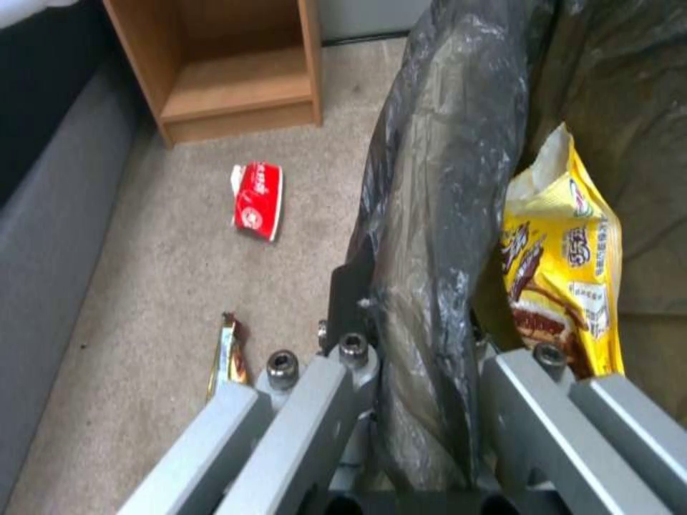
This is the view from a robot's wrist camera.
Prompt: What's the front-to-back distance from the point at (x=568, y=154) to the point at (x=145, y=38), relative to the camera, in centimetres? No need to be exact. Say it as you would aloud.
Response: Sixty-two centimetres.

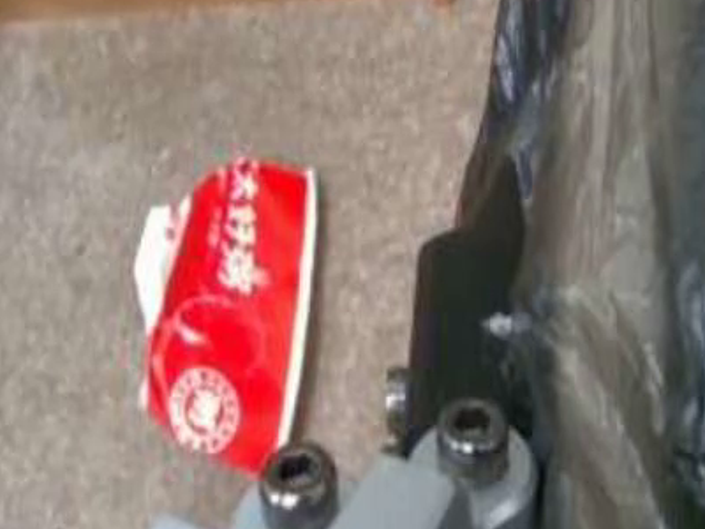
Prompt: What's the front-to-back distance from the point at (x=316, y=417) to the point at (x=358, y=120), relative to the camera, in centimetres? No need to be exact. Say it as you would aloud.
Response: Nine centimetres.

